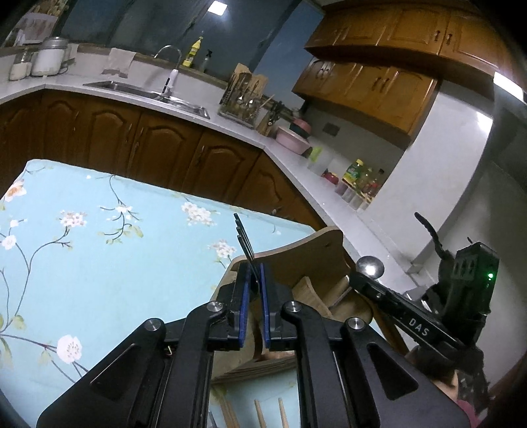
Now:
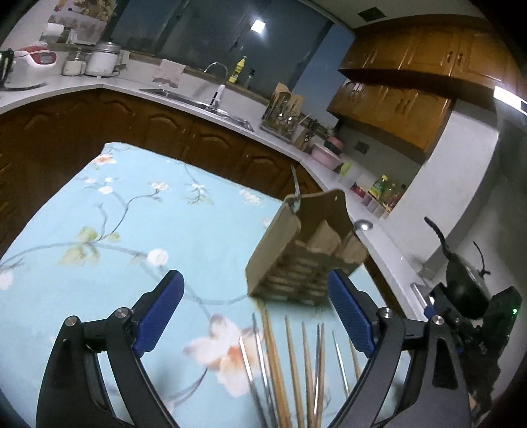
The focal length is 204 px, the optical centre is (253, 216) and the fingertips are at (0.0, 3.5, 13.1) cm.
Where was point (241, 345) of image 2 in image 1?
out of view
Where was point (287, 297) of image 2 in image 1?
[256, 375]
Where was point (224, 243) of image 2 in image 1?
[156, 303]
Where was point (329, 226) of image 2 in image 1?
[313, 285]
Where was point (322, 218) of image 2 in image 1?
[303, 274]
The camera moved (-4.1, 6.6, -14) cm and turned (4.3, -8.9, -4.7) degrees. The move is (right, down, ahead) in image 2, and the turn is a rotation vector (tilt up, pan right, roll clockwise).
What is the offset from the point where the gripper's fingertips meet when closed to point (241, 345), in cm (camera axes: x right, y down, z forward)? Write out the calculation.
In image 1: out of view, so can't triangulate
Depth by eye ≈ 21.4 cm
Right of the camera ≈ -1.5 cm
Down from the camera ≈ 16.0 cm
From the fingertips = (right, down, depth) - fingertips = (-1.5, 16.0, 21.4) - (0.0, 3.5, 13.1) = (-1.5, 12.5, 8.3) cm
If I closed now, would that point be between the fingertips? no
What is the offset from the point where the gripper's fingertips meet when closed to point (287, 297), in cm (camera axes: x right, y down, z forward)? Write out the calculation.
In image 1: (256, 375)
Lens distortion: too large to triangulate
Depth by eye ≈ 30.3 cm
Right of the camera ≈ 5.4 cm
Down from the camera ≈ 12.9 cm
From the fingertips = (right, down, depth) - fingertips = (5.4, 12.9, 30.3) - (0.0, 3.5, 13.1) = (5.4, 9.4, 17.2) cm
If I closed now, would that point be between the fingertips? no
